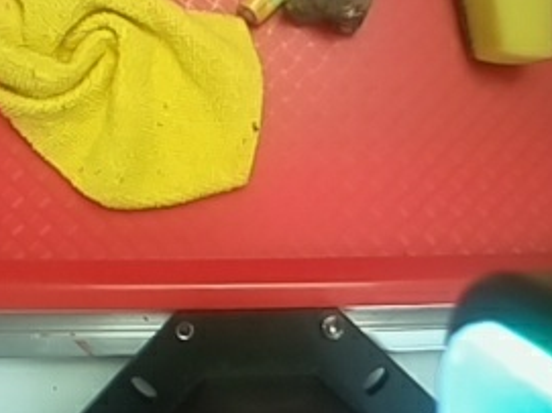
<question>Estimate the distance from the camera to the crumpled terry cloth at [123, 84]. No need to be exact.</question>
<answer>Approx. 0.26 metres.</answer>
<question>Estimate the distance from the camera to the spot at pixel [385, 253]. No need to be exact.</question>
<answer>Approx. 0.29 metres.</answer>
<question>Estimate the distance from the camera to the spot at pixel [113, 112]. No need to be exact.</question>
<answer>Approx. 0.26 metres.</answer>
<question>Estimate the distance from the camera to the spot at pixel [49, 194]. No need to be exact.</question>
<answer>Approx. 0.27 metres.</answer>
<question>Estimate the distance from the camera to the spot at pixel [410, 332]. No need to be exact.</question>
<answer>Approx. 0.30 metres.</answer>
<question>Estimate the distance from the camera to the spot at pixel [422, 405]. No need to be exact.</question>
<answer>Approx. 0.28 metres.</answer>
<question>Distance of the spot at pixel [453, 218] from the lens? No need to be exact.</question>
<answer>Approx. 0.29 metres.</answer>
